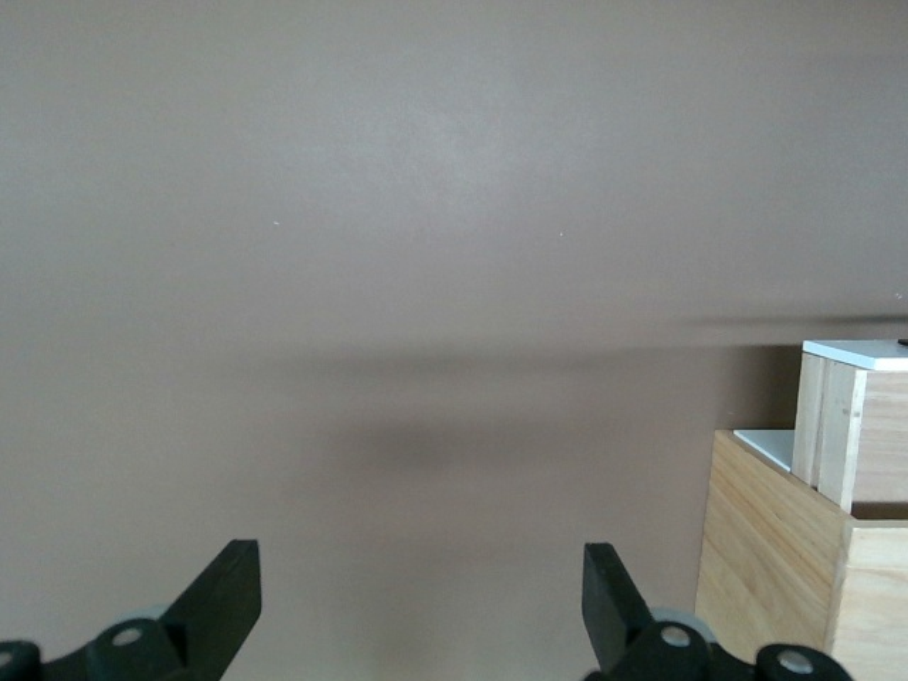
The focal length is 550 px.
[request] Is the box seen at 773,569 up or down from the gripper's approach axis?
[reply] down
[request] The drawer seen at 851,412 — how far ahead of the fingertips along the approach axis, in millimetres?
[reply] approximately 238 millimetres
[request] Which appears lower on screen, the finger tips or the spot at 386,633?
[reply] the spot at 386,633
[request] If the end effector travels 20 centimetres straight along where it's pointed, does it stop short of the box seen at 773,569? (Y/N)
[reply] Y
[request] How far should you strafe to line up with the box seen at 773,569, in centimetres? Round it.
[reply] right: 29 centimetres
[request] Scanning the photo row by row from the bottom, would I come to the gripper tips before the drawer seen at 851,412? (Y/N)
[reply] Y
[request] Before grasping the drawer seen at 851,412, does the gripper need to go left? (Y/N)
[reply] N
